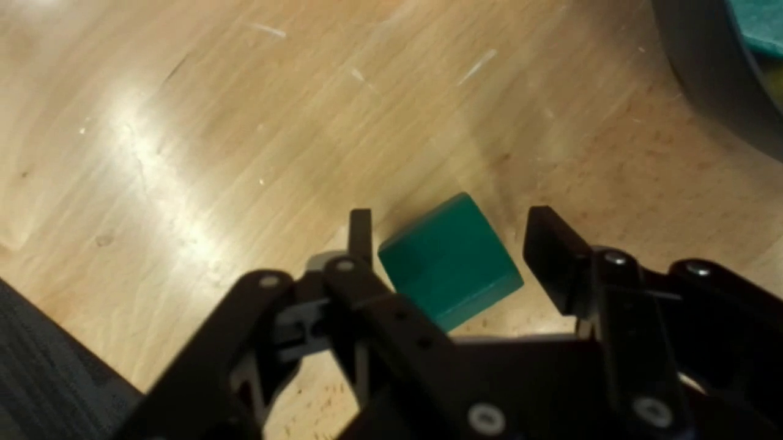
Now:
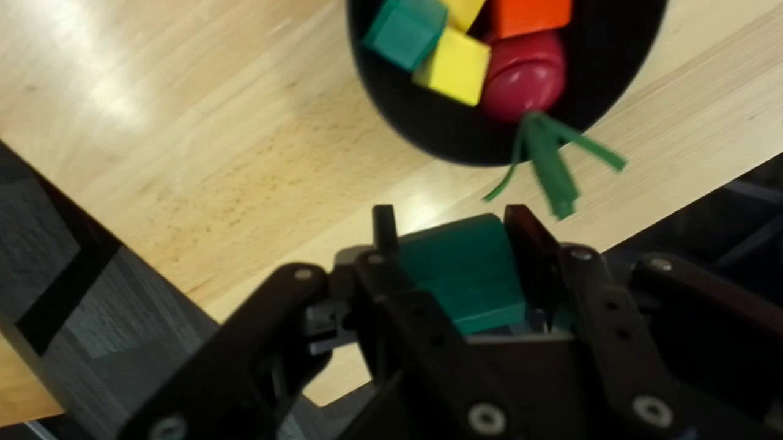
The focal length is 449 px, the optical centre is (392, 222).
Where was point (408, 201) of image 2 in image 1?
hidden
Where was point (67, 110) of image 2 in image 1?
[124, 248]
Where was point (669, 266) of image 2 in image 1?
on the gripper
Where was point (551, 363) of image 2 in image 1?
on the gripper
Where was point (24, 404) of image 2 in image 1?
out of view
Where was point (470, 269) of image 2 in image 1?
moved
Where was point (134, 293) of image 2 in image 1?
out of view
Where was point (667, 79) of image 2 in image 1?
out of view
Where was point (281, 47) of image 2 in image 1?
[440, 85]
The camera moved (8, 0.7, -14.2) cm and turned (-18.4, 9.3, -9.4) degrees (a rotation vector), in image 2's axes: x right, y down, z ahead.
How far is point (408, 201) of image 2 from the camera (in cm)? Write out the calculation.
Match in image 1: hidden, so can't triangulate
Depth by eye ≈ 36.0 cm
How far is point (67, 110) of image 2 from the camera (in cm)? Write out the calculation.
Match in image 1: (124, 248)
Lens distortion: small
Corrected for the turn = (124, 248) rotated by (18.4, -9.3, 9.4) degrees = (7, 35)
Shift in y = 35 - 110 = -75 px
Pixels from centre = 35 - 222 = -187 px
Depth = (focal length · move down - pixels from centre · move ahead) / shift = (449 · 0.7 - (-187) · (-14.2)) / (-75) = (314.3 - 2655.4) / (-75) = -2341.1 / (-75) = 31.2 cm
